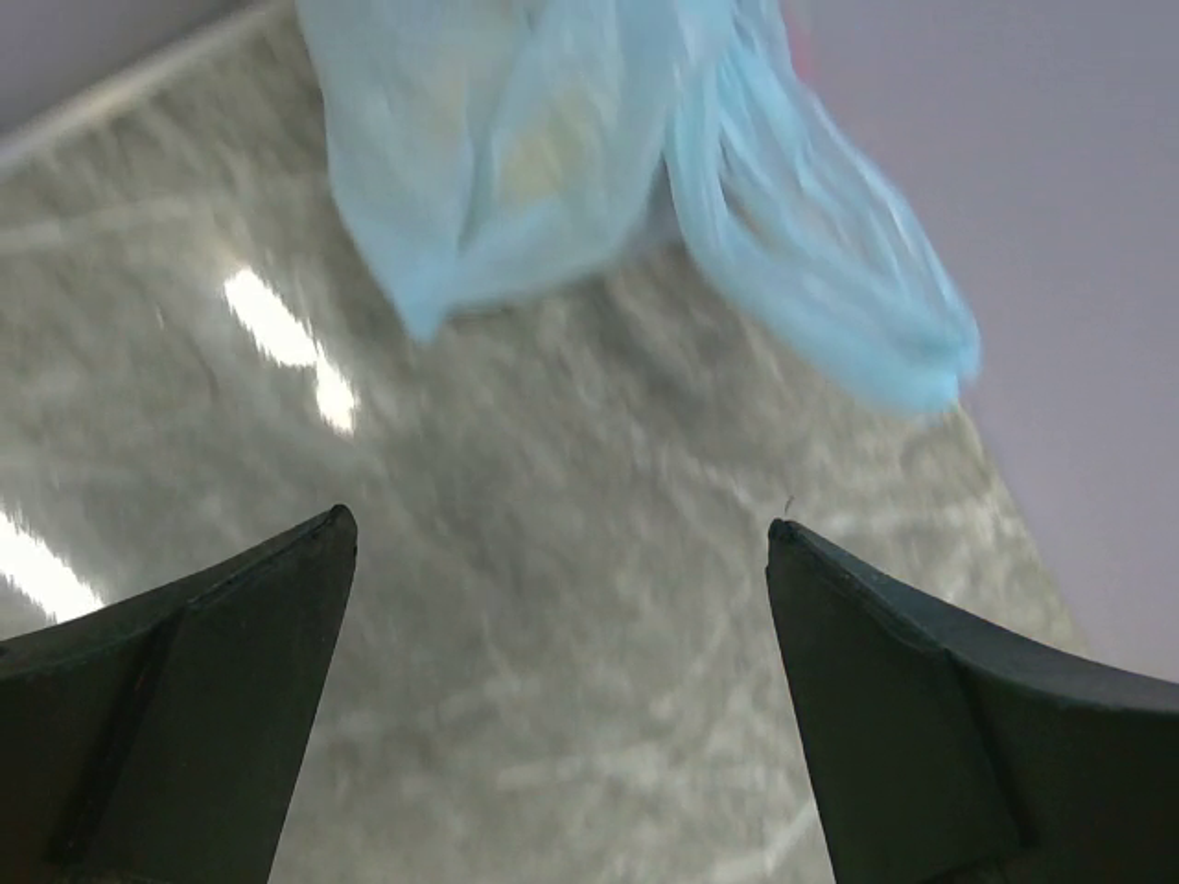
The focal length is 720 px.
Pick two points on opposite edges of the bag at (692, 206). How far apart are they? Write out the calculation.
Actual span ≈ 17.7 cm
Opposite edges: (339, 206), (905, 206)
Span in pixels = 905 - 339 = 566 px
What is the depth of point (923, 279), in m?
0.23
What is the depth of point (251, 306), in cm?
27.9
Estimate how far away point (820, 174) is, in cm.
22.7
